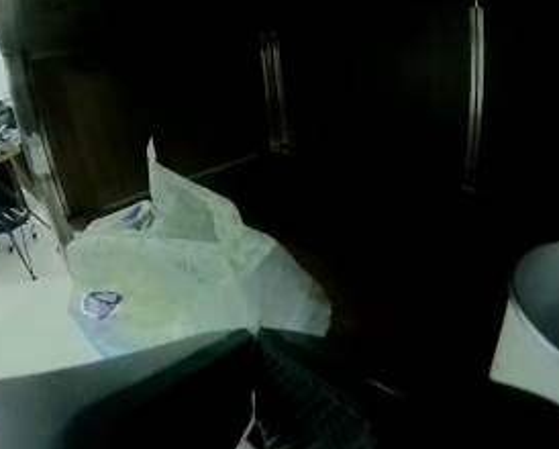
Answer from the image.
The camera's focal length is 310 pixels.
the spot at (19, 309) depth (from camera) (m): 1.27
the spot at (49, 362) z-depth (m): 1.04
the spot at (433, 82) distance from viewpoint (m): 0.33
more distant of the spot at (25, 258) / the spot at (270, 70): spot at (25, 258)
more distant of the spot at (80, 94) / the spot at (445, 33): spot at (80, 94)
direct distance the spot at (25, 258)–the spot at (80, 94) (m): 1.87
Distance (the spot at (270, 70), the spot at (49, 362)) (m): 1.36
